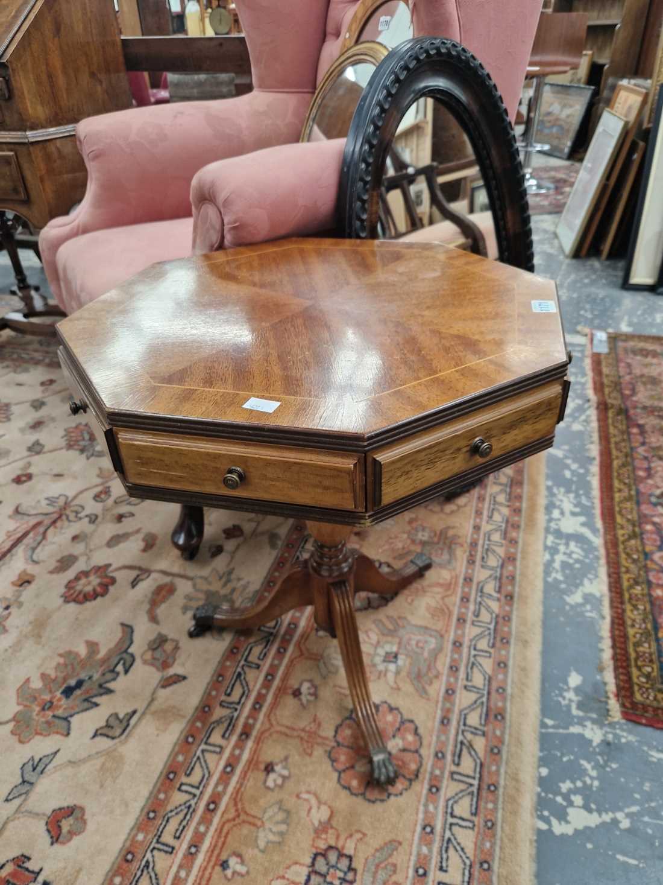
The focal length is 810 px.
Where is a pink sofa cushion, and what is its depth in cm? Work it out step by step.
Position in the image: (117, 257)
Opposite edges: (61, 280), (191, 227)
Size in pixels = sqrt((191 - 61)^2 + (280 - 227)^2) = 140 px
Actual size ≈ 29.3 cm
Depth = focal length * actual size / size in pixels = 810 * 29.3 / 140 = 169.5 cm
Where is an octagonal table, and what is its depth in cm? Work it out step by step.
Position in the image: (318, 398)
Opposite edges: (75, 411), (566, 385)
Size in pixels = sqrt((566 - 75)^2 + (411 - 385)^2) = 492 px
Actual size ≈ 63.4 cm
Depth = focal length * actual size / size in pixels = 810 * 63.4 / 492 = 104.4 cm
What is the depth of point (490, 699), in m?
1.322
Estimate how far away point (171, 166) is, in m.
1.826
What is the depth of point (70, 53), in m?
2.136
